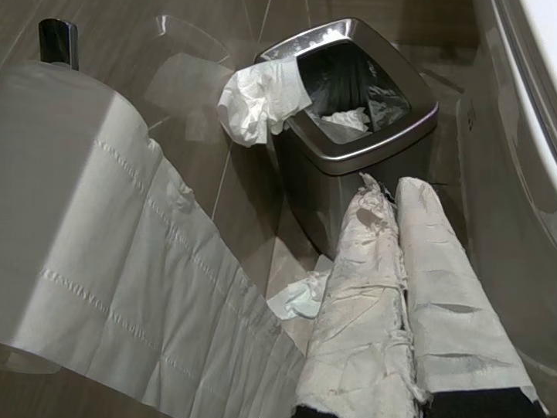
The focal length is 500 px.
**Distance of point <266, 76> from camera < 1000 millimetres? Write 1 for yes and 0 for no.**
1

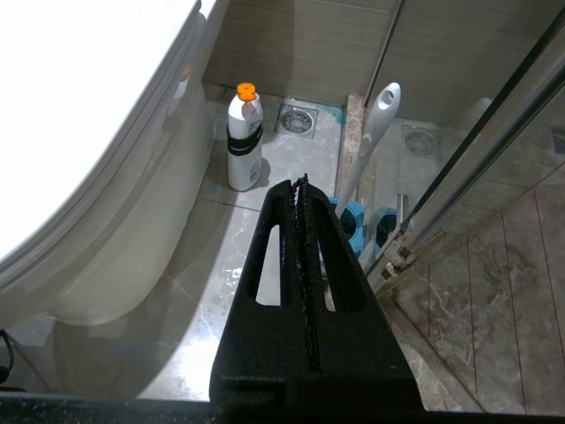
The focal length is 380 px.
**Distance of point <92, 68> from camera < 520 millimetres? Write 1 for yes and 0 for no.**
1

